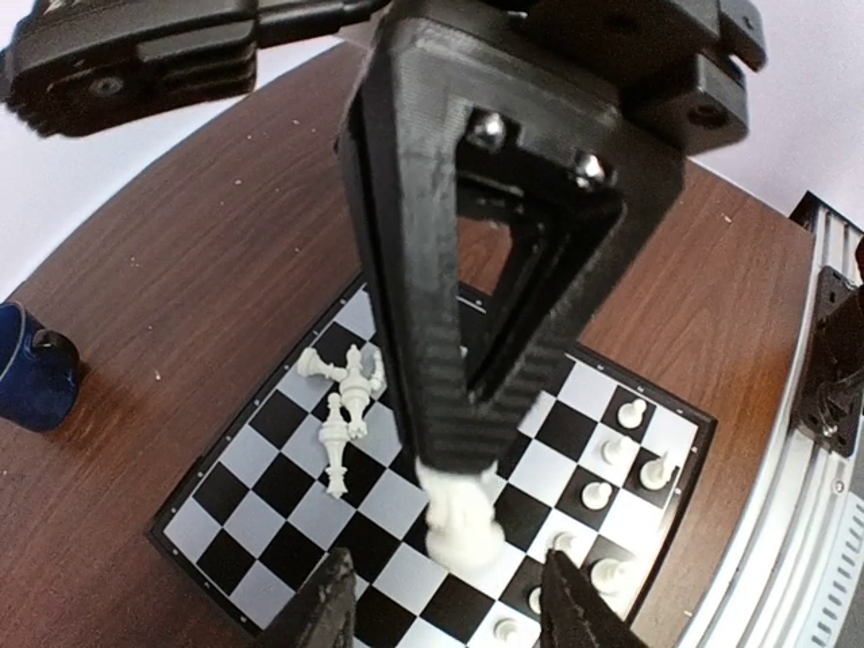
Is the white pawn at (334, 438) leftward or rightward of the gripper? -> Left
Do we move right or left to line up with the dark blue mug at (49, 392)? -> Left
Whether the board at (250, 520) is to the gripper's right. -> No
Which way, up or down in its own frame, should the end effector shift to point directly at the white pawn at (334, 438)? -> Down
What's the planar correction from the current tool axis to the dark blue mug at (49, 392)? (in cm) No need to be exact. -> Left: 32 cm and down: 7 cm
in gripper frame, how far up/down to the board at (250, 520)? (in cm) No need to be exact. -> Down: 12 cm
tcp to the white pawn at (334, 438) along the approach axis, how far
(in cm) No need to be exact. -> 15 cm
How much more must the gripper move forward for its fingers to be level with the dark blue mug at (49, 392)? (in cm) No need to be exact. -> 16 cm
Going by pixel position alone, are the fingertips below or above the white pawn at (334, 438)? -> Below
